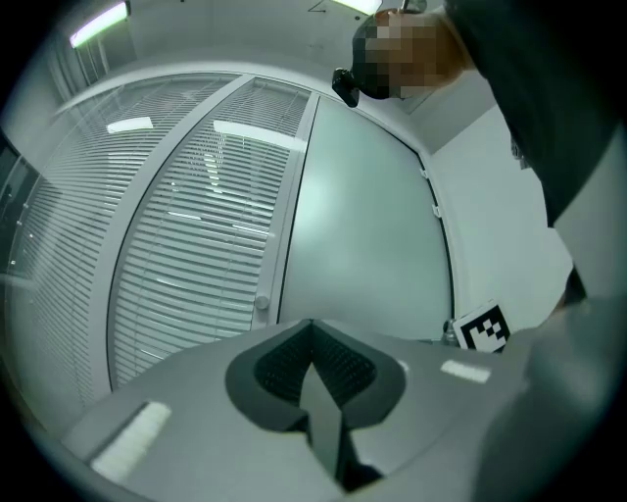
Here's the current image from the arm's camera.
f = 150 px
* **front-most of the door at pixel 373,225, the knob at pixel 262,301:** knob
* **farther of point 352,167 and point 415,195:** point 415,195
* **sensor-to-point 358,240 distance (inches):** 18
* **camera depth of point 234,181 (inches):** 15
